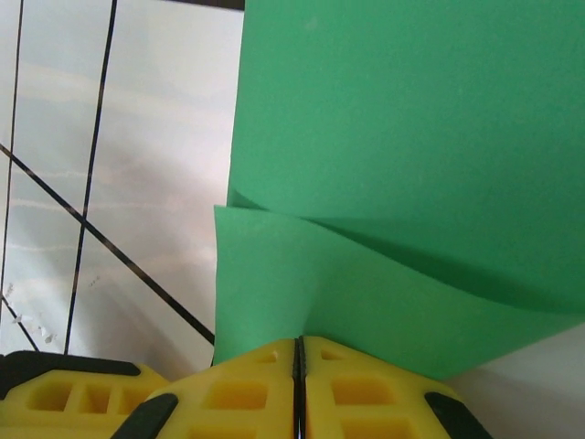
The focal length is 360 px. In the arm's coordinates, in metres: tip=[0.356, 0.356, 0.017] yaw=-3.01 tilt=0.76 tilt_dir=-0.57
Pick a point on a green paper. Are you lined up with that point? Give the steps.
Green paper: pixel (293, 278)
Going straight down, the gripper lands at: (304, 354)
Offset right in the picture: about -0.001 m
Offset up in the picture: about 0.020 m
Picture right, in the arm's axes = (cos(yaw), sin(yaw)) = (cos(-3.01), sin(-3.01)) = (-0.991, -0.131)
Picture up, in the arm's axes = (-sin(yaw), cos(yaw)) = (0.131, -0.991)
Move = offset right * picture right + offset up * picture up = -0.001 * (-0.991, -0.131) + 0.020 * (0.131, -0.991) = (0.004, -0.020) m
Goal = tip + move = (0.356, 0.356) + (0.004, -0.020) = (0.360, 0.336) m
Length of the move = sqrt(0.004^2 + (-0.020)^2) = 0.02040 m
Lined up (within 0.02 m)? 0.02040 >= 0.02, so no
